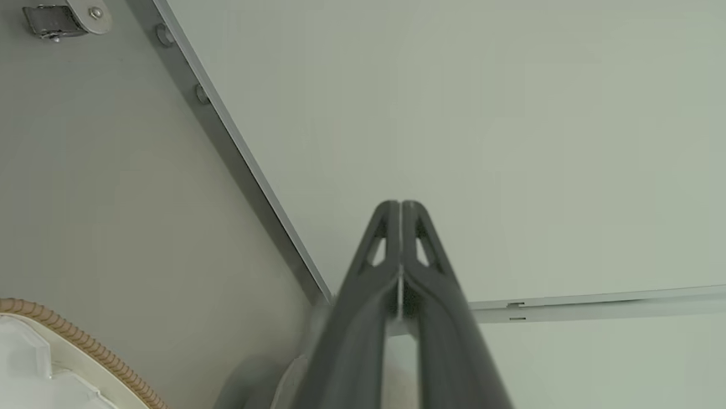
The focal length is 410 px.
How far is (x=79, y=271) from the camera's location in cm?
50.7

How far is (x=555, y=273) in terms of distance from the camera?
754 millimetres

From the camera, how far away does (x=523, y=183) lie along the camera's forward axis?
2.119ft

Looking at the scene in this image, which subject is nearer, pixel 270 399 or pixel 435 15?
pixel 435 15

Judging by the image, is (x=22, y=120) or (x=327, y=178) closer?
(x=22, y=120)

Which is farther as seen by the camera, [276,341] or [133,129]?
[276,341]

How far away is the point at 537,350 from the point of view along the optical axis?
88.9cm

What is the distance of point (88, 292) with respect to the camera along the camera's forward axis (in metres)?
0.51

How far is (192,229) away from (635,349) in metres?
0.90

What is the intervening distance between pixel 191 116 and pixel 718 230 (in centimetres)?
90.1

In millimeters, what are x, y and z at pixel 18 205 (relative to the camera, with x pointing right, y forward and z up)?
(-375, 452, -1)

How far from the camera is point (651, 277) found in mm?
710

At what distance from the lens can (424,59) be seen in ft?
1.81

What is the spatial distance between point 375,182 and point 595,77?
1.203 feet

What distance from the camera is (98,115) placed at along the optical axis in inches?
21.72

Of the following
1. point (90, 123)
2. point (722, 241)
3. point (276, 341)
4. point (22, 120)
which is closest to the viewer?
point (22, 120)

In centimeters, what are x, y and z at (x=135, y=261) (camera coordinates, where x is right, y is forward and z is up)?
(-31.3, 57.8, -7.8)

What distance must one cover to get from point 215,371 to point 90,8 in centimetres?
55.0

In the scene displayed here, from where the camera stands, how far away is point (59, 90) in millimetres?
508

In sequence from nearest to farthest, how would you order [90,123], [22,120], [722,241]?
[22,120] < [90,123] < [722,241]

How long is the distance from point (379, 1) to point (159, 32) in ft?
1.25

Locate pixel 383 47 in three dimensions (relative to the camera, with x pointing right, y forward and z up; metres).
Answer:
(0.029, 0.556, 0.218)

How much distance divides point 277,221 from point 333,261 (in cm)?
16.0
